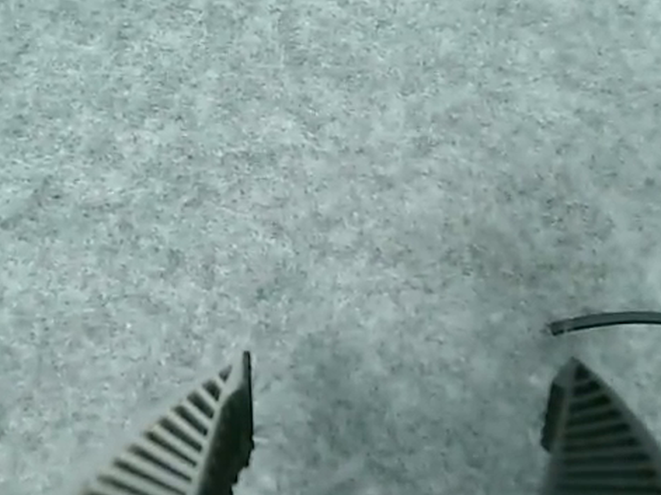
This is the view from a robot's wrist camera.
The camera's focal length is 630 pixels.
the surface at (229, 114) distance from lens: 197 millimeters
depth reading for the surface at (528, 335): 178 millimeters
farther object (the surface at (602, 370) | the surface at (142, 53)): the surface at (142, 53)
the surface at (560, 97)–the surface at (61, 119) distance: 157 millimeters
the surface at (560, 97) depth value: 208 millimeters
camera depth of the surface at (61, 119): 193 millimeters
